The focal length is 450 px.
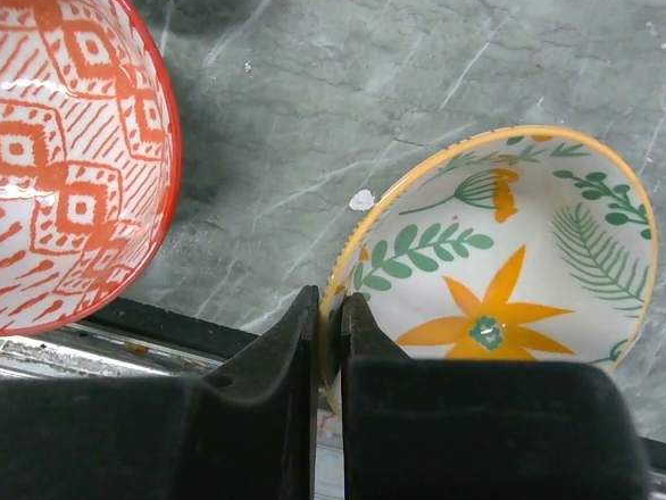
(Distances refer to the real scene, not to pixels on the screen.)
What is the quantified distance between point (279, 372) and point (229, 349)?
5.46 inches

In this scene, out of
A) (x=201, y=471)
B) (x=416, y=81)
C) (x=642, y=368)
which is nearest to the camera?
(x=201, y=471)

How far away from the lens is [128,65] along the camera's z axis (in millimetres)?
150

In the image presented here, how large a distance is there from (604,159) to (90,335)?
0.712 feet

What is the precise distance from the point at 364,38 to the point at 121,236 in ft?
0.384

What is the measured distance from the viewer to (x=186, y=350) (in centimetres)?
21.0

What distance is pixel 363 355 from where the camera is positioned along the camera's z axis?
89mm

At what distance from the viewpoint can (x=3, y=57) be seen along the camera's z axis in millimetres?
156

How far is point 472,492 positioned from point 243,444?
0.025m

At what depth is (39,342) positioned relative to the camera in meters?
0.199

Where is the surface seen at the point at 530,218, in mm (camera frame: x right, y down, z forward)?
(77, -12, 172)

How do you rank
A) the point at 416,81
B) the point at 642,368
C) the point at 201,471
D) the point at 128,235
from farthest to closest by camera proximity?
the point at 642,368 → the point at 416,81 → the point at 128,235 → the point at 201,471

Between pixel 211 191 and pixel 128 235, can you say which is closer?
pixel 128 235

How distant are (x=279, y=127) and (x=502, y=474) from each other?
0.548 feet

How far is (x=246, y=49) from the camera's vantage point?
17.1cm

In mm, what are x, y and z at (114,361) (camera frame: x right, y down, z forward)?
(-98, 50, 204)

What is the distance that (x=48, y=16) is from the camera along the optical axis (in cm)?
14.8

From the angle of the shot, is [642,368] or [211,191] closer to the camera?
[211,191]

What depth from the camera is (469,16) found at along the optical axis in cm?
17.2

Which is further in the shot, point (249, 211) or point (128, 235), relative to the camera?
point (249, 211)

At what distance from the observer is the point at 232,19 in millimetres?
168

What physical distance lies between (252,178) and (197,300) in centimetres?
5.9

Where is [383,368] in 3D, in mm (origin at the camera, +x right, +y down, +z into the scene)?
(4, 9, 35)
